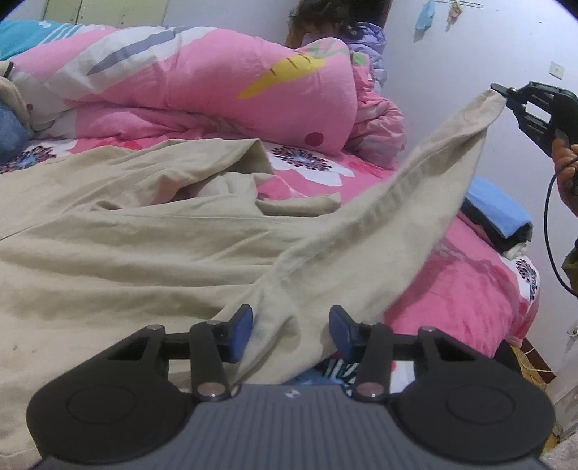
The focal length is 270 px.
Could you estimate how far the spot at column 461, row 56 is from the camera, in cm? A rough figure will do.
About 105cm.
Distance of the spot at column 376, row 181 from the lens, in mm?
About 589mm.
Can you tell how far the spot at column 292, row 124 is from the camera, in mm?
About 539mm.
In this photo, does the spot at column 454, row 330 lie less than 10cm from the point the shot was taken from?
No.
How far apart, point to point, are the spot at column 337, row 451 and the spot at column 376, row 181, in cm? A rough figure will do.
About 61cm.
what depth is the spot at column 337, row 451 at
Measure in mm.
About 41mm.
